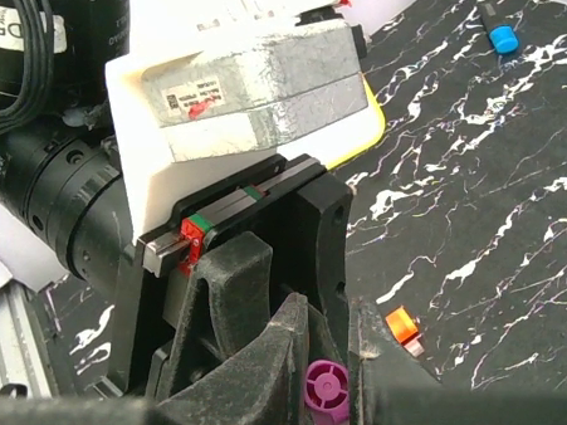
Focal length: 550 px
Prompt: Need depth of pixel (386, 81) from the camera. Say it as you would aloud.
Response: Sixty-nine centimetres

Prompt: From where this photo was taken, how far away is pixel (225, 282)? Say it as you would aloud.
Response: Fifteen centimetres

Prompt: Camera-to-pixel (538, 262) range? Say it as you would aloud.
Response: Forty-four centimetres

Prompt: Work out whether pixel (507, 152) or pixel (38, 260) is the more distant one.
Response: Pixel (38, 260)

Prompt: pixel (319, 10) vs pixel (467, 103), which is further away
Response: Pixel (467, 103)

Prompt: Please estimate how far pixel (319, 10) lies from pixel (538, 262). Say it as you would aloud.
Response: Thirty-six centimetres

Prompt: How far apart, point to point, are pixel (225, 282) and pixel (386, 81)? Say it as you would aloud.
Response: Fifty-nine centimetres

